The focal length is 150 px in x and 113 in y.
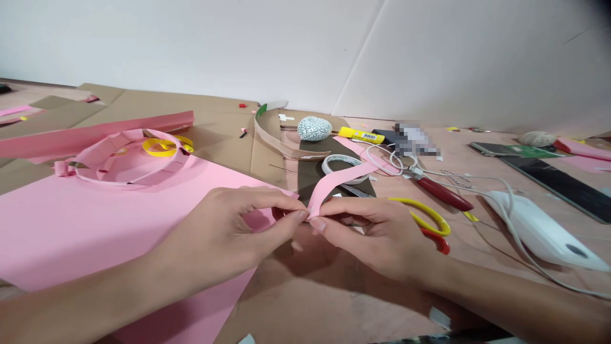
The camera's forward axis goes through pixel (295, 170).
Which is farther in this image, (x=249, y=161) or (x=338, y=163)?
(x=338, y=163)

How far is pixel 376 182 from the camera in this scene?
0.297m

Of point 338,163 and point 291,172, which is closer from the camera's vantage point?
point 291,172

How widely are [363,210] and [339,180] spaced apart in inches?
2.39

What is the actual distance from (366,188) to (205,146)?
31.5 centimetres

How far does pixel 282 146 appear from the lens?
0.957 feet

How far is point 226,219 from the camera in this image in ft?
0.340

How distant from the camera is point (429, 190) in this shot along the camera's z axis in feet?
0.970

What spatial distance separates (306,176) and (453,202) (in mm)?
273

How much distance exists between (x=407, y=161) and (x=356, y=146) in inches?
5.11

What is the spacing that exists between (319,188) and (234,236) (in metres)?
0.111

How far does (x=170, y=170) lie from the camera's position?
0.683 ft

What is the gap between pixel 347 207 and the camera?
0.140 metres

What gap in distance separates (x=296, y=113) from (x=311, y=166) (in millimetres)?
268

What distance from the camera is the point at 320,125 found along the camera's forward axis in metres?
0.317

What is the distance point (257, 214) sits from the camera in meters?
0.201

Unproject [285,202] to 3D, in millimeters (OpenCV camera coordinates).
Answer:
(-9, 38, 137)

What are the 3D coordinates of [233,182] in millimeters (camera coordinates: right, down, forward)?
(-94, 23, 229)

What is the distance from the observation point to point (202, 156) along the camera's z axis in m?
0.260

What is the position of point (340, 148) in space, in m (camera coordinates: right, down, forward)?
(0.109, -0.073, 0.367)
